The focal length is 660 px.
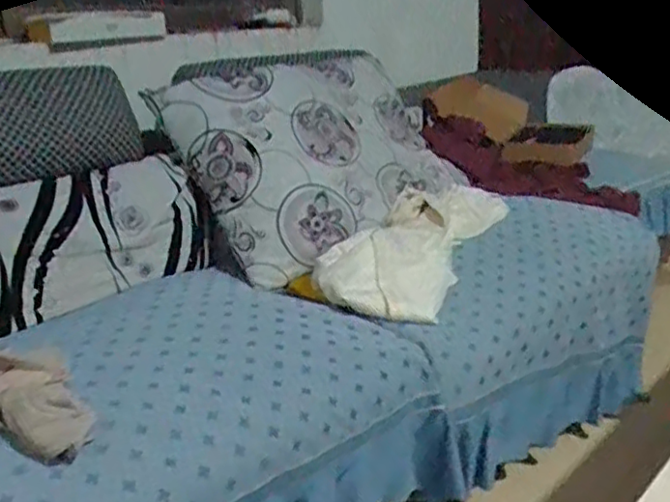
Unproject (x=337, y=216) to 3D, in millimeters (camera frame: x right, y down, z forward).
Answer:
(7, -78, 1504)

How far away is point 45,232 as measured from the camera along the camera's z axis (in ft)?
4.089

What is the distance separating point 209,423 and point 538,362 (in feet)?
2.387

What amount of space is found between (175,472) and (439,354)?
1.746ft

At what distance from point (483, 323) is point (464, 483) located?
30.0 centimetres

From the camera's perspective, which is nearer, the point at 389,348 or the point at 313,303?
the point at 389,348

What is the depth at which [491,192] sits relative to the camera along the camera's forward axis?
1.712 metres

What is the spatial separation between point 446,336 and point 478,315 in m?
0.099

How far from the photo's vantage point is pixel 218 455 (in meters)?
0.914

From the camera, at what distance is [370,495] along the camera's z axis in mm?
1124

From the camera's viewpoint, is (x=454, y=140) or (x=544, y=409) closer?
(x=544, y=409)

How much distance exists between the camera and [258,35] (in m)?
2.158

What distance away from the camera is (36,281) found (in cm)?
124.9

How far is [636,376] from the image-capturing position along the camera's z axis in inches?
66.71

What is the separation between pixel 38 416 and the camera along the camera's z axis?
0.848m

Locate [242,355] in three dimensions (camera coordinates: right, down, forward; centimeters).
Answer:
(-15.0, 17.0, 106.8)

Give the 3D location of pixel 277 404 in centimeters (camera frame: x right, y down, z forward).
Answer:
(-8.7, 23.3, 100.3)

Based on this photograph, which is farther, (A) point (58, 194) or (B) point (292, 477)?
(A) point (58, 194)

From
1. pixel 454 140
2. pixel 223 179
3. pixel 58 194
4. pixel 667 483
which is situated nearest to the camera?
pixel 667 483

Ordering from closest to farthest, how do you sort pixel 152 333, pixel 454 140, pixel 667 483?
1. pixel 667 483
2. pixel 152 333
3. pixel 454 140

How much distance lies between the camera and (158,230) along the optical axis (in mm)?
1430

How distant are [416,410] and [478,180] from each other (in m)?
0.814

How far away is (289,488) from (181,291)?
1.595 feet
